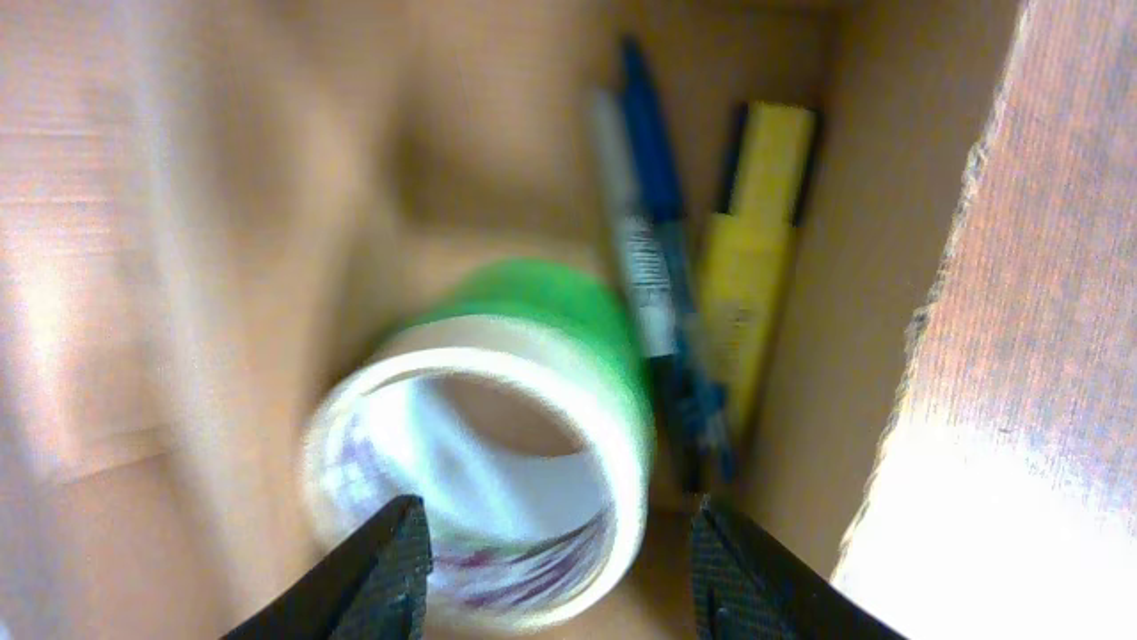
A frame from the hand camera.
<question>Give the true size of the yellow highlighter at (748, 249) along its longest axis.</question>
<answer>88 millimetres.</answer>
